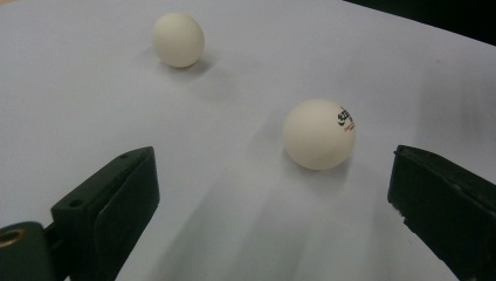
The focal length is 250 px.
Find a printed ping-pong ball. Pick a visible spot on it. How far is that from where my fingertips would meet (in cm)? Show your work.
Where the fingertips would meet: at (271, 155), depth ≈ 11.2 cm
Printed ping-pong ball: at (319, 130), depth ≈ 12.6 cm
Ahead = object depth − fingertip depth = 12.6 − 11.2 = 1.4 cm
Right of the fingertips ≈ 2.5 cm
Down from the fingertips ≈ -1.1 cm
Straight-line distance = √(ahead² + right² + down²) = √(1.4² + 2.5² + (-1.1)²) = 3.1 cm
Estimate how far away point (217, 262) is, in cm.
11.3
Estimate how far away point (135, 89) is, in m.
0.183
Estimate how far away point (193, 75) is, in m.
0.201
